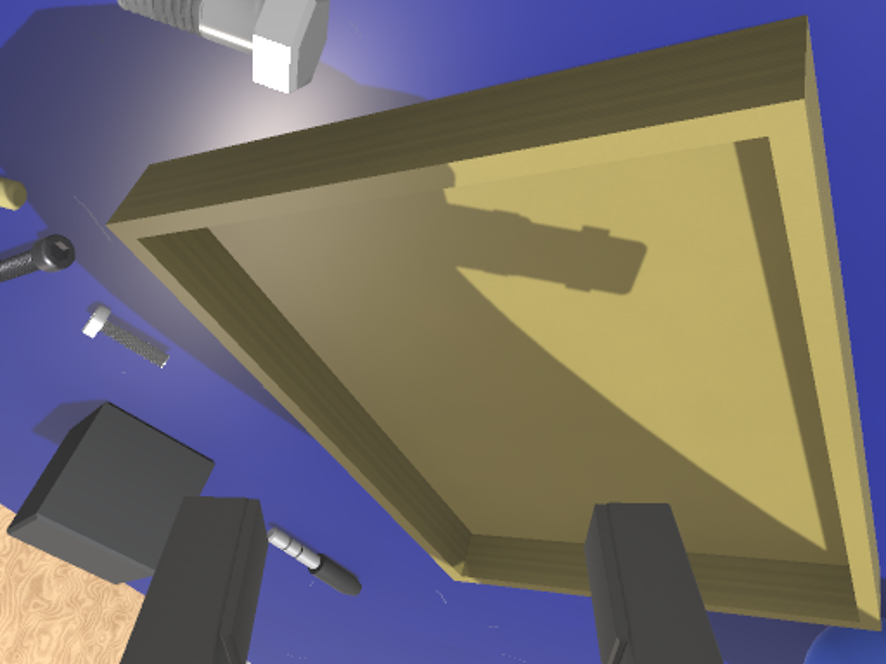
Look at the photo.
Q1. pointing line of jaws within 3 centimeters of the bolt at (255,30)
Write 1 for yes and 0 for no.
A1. 0

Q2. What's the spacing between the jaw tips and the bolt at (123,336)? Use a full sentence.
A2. From the end effector fingertips to the bolt at (123,336) it is 15.8 centimeters.

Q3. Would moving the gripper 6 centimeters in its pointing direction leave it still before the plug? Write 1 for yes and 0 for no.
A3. 1

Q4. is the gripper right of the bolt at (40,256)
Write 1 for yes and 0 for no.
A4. 1

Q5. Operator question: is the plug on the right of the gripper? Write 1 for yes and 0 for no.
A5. 0

